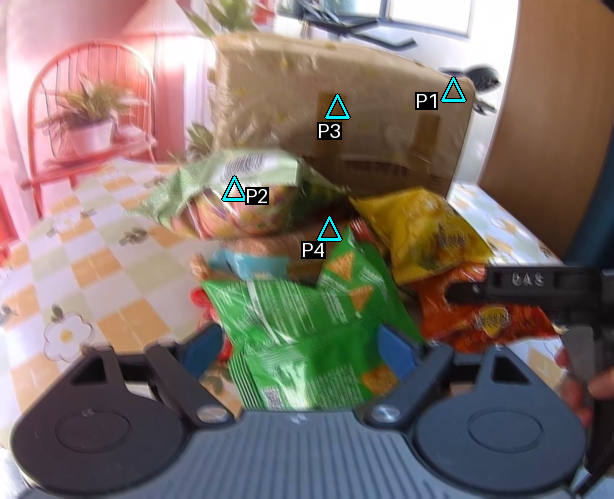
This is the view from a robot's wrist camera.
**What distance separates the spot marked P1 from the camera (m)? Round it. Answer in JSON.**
{"estimate_m": 0.26}

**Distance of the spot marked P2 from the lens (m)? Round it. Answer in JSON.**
{"estimate_m": 0.19}

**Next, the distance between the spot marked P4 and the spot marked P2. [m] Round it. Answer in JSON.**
{"estimate_m": 0.09}

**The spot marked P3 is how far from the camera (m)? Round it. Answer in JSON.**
{"estimate_m": 0.28}

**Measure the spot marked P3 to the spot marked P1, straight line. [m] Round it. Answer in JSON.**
{"estimate_m": 0.13}

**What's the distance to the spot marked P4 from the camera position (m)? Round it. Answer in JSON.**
{"estimate_m": 0.25}

